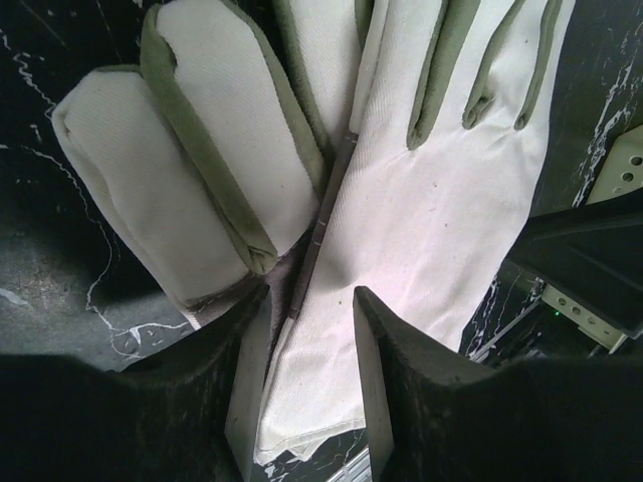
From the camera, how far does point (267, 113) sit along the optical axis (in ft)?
0.356

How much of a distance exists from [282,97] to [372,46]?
0.099 ft

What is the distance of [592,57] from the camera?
0.238 metres

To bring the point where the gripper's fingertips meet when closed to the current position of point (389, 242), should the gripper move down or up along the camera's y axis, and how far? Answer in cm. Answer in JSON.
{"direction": "up", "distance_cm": 1.9}

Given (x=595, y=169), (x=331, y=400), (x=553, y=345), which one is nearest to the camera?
(x=331, y=400)

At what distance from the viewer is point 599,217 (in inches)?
8.52

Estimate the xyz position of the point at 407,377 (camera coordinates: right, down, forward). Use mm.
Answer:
(16, 22, 66)

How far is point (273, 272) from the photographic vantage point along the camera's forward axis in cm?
14.7

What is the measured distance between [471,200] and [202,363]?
150mm

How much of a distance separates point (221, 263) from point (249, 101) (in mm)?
53

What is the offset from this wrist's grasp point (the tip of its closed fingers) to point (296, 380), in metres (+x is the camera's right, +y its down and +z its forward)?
(-0.007, 0.041, 0.024)

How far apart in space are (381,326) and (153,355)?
5.3 centimetres

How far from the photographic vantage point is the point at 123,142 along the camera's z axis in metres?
0.094

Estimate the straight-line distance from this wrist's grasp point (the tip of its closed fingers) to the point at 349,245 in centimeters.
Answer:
2.3

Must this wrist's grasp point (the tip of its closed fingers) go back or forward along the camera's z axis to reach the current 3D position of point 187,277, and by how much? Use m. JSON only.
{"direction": "back", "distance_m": 0.025}

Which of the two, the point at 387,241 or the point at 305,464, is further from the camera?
the point at 305,464

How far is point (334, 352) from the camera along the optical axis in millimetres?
179

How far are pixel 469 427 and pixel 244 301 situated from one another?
8.6 cm

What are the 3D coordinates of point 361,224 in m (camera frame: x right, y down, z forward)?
(0.017, -0.007, 0.142)

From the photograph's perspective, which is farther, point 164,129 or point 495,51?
point 495,51

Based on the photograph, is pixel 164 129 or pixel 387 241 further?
pixel 387 241

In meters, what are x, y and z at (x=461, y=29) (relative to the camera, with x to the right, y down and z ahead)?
(0.047, -0.069, 0.124)

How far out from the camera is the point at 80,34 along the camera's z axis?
8.9 cm

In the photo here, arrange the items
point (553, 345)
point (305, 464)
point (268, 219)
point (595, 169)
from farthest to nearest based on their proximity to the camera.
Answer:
1. point (553, 345)
2. point (595, 169)
3. point (305, 464)
4. point (268, 219)

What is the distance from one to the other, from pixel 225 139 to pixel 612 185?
37.1cm

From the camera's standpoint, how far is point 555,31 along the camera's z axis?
16.6 cm

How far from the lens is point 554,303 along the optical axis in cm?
43.4
